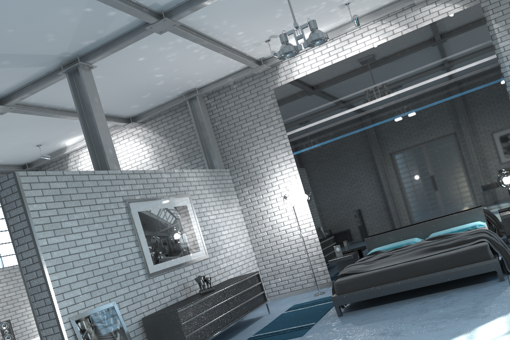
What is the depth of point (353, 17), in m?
7.148
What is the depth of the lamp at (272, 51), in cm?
767.0
